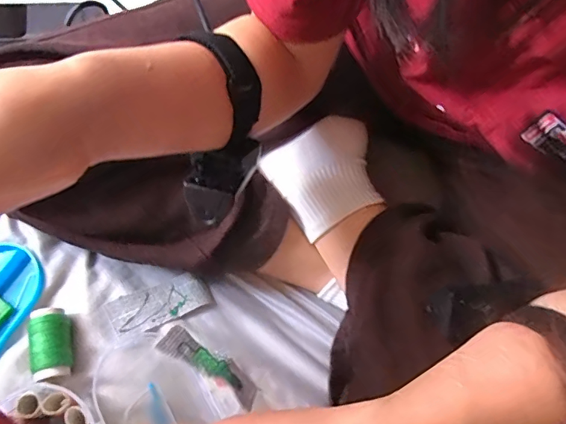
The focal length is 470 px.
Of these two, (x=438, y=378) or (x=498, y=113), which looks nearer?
(x=438, y=378)

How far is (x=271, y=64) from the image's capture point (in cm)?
31.4

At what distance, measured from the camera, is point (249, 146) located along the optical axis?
0.294 meters

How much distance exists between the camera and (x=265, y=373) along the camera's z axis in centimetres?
36.8

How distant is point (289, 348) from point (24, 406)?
0.203 metres

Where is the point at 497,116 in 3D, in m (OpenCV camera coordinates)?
(0.130, -0.058, 0.299)

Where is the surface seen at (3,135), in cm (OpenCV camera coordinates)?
(-9.5, -2.6, 15.2)

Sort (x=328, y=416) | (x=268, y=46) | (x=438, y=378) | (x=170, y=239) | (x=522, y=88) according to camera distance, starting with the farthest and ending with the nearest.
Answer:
(x=170, y=239)
(x=268, y=46)
(x=522, y=88)
(x=438, y=378)
(x=328, y=416)

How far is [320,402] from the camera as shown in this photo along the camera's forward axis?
362 millimetres

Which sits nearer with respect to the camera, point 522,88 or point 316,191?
point 522,88

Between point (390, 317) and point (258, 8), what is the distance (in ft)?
0.745

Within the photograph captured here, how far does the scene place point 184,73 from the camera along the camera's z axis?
241mm

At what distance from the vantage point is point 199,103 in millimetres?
247

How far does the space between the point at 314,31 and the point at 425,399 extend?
0.224 m

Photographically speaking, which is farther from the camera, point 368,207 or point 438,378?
point 368,207

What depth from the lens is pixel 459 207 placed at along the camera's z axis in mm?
397

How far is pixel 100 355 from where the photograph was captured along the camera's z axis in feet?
1.181

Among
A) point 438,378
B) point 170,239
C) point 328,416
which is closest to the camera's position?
point 328,416

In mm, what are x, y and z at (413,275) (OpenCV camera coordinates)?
(92, 46, 338)

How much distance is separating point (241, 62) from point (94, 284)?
8.99 inches

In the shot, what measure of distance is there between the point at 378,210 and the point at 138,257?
196 millimetres

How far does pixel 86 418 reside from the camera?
0.299 m

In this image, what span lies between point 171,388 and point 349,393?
0.140 meters
